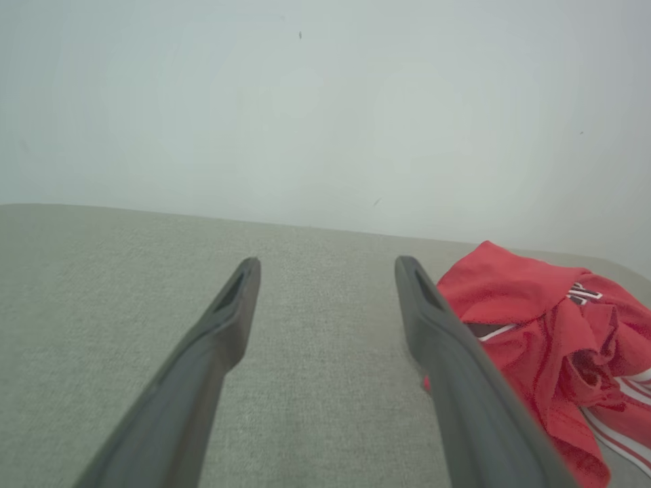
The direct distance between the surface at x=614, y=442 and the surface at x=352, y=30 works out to 576 mm.
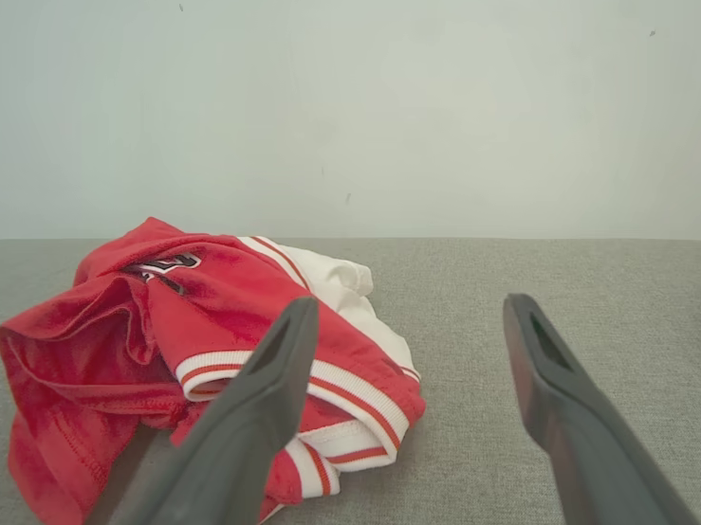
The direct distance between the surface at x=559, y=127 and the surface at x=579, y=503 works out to 594 mm.
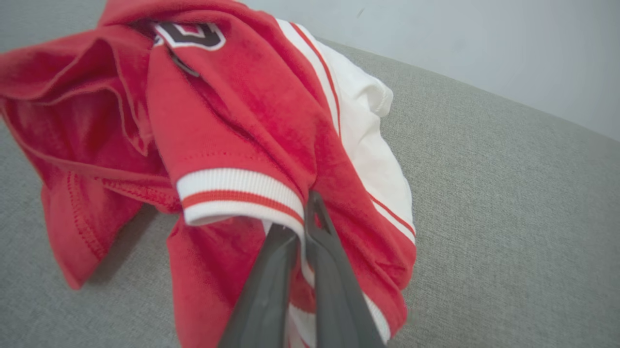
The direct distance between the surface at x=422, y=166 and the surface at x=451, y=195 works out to 29 mm.
